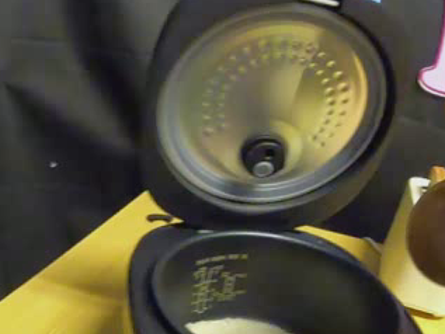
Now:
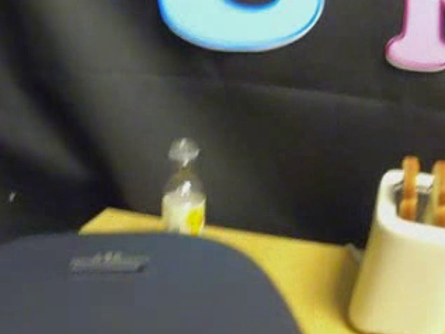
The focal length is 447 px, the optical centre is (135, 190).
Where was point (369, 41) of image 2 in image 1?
[406, 67]
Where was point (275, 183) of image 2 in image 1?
hidden
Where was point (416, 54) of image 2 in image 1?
[442, 83]
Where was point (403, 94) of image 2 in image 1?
[427, 116]
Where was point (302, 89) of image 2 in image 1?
hidden
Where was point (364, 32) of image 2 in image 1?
[403, 60]
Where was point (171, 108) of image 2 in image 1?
hidden
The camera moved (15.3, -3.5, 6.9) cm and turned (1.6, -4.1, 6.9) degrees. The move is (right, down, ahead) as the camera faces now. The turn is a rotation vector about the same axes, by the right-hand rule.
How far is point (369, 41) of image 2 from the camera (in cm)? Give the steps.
Same point in image 1: (406, 67)
Lens distortion: too large to triangulate
Estimated depth ≈ 61.5 cm
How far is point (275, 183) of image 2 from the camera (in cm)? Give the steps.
Same point in image 1: hidden, so can't triangulate
Estimated depth ≈ 73.3 cm
